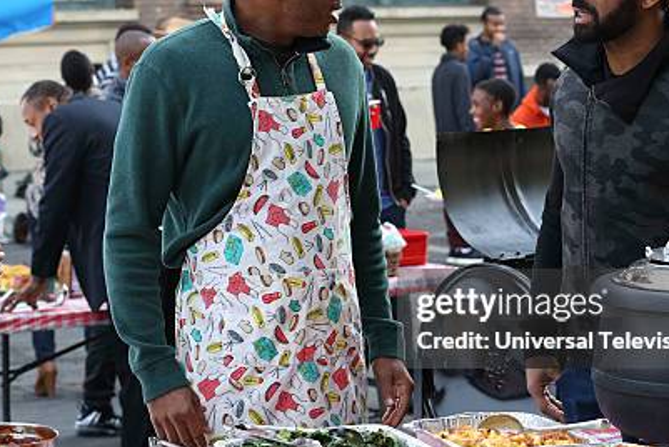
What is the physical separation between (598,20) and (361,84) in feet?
1.92

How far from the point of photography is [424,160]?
20.8 meters

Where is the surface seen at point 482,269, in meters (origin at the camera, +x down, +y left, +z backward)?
(0.15, -0.49, -5.61)

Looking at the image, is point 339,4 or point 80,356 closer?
point 339,4

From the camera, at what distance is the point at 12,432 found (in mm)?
3792

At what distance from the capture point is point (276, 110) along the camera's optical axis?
3.76m

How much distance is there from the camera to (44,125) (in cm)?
756

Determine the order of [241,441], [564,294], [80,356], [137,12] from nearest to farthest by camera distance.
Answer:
1. [241,441]
2. [564,294]
3. [80,356]
4. [137,12]

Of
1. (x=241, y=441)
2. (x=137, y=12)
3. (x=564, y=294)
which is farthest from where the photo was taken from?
(x=137, y=12)

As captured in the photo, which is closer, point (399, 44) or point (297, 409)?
point (297, 409)

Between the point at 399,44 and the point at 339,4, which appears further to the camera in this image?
the point at 399,44

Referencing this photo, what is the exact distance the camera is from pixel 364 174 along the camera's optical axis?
4.13m

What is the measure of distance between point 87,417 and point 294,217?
5.01 m

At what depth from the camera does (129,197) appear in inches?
146

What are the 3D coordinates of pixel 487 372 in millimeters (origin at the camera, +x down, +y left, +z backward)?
(493, -506, -5656)

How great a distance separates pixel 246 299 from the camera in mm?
3771

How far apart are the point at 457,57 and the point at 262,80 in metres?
11.5

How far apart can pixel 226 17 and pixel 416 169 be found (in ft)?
54.8

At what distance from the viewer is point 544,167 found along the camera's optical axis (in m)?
6.51

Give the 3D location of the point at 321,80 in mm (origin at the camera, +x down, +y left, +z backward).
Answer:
(-325, 30, -3889)

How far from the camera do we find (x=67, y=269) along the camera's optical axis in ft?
26.9

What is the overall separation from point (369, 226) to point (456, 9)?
17.5 m

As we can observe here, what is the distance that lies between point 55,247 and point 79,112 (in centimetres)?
61
